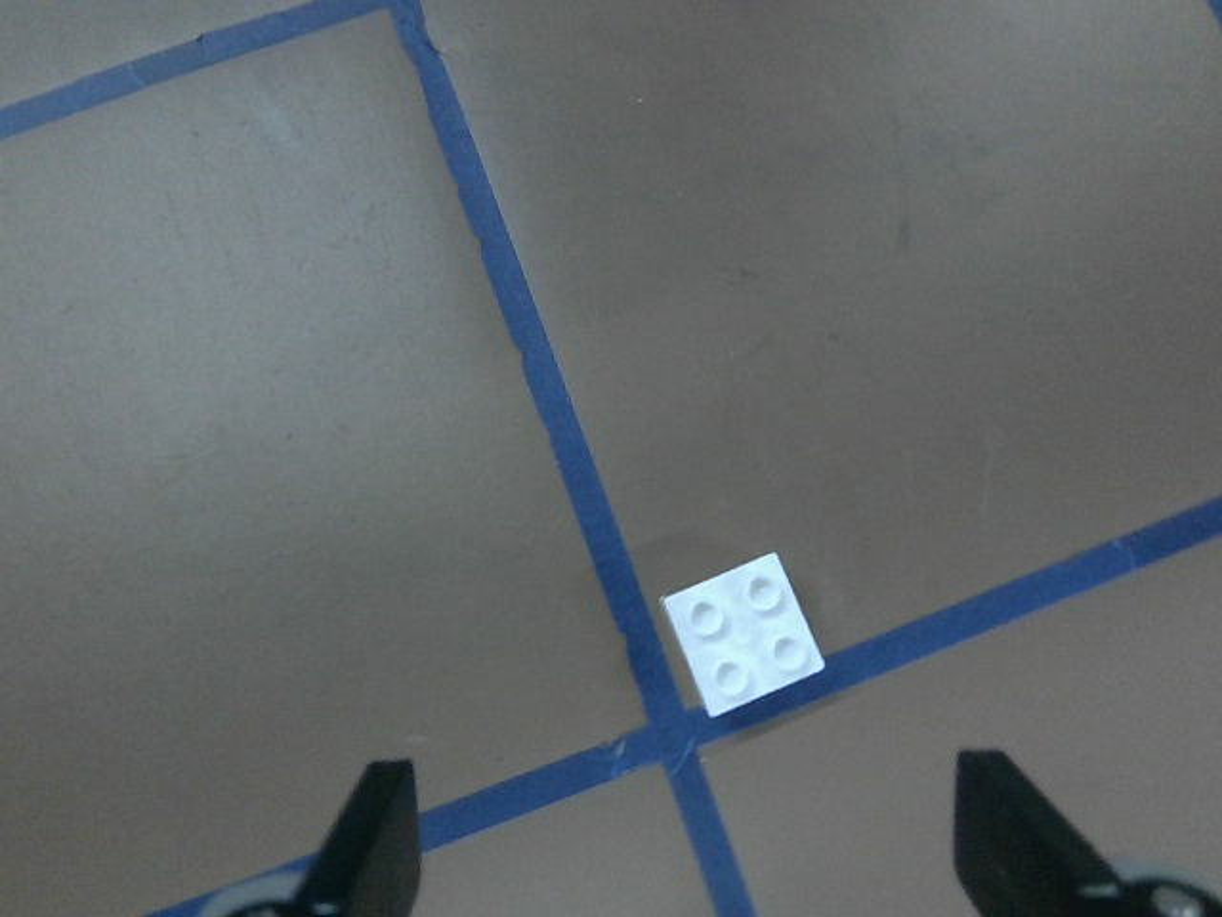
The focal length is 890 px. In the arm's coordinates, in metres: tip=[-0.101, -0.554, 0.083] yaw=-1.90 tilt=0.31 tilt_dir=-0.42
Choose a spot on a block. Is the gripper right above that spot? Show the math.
Block: pixel (739, 625)
Where the gripper would land: (653, 732)
Error right in the picture ≈ 0.022 m
Error up in the picture ≈ 0.028 m
Picture right, in the arm's axes = (cos(yaw), sin(yaw)) = (cos(-1.90), sin(-1.90)) = (-0.323, -0.946)
Picture up, in the arm's axes = (-sin(yaw), cos(yaw)) = (0.946, -0.323)
Move = error right × picture right + error up × picture up = 0.022 × (-0.323, -0.946) + 0.028 × (0.946, -0.323) = (0.019, -0.030) m
Goal = tip + move = (-0.101, -0.554) + (0.019, -0.030) = (-0.082, -0.584) m
Length of the move = √(0.019² + (-0.030)²) = 0.036 m
Lined up (within 0.02 m)? 0.036 ≥ 0.02, so no
